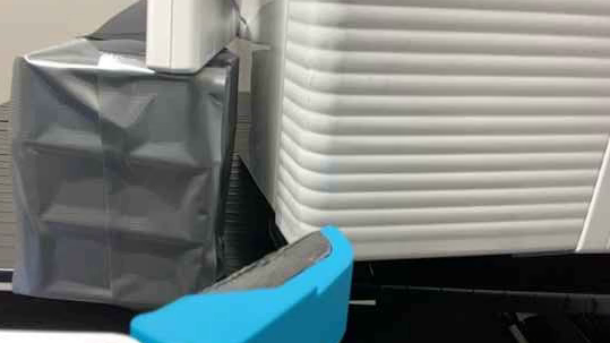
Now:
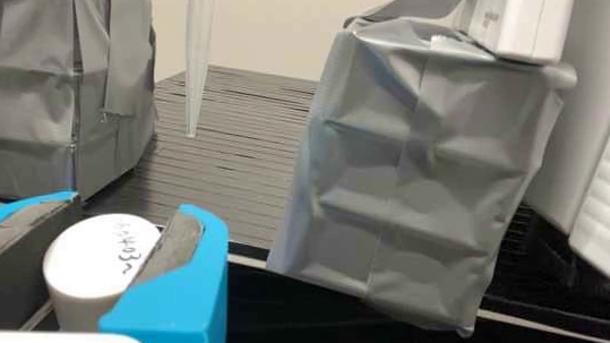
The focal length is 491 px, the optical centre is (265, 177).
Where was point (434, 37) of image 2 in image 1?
[103, 56]
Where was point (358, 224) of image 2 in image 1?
[85, 236]
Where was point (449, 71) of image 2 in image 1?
[120, 86]
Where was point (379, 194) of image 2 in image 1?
[96, 205]
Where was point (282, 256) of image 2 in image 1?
[25, 276]
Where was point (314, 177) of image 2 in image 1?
[30, 198]
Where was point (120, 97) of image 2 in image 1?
out of view
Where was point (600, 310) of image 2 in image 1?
hidden
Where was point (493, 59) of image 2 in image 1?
[153, 72]
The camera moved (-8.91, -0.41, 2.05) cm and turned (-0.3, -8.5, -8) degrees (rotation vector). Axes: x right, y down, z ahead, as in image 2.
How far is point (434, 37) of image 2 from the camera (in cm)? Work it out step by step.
Same point in image 1: (103, 56)
Lens distortion: small
Without the rotation = (103, 56) rotated by (0.3, 8.5, 8) degrees = (198, 42)
Parallax in x = 198 - 434 = -236 px
Pixels from centre = 198 - 265 = -67 px
Depth = (focal length · move right - pixels from centre · move ahead) / parallax = (491 · (-8.91) - (-67) · 2.05) / (-236) = (-4374.81 - (-137.35)) / (-236) = -4237.46 / (-236) = 18.0 cm
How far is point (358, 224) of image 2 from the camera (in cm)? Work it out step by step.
Same point in image 1: (85, 236)
Lens distortion: small
Without the rotation = (85, 236) rotated by (0.3, 8.5, 8) degrees = (158, 211)
Parallax in x = 158 - 358 = -200 px
Pixels from centre = 158 - 265 = -107 px
Depth = (focal length · move right - pixels from centre · move ahead) / parallax = (491 · (-8.91) - (-107) · 2.05) / (-200) = (-4374.81 - (-219.35)) / (-200) = -4155.46 / (-200) = 20.8 cm
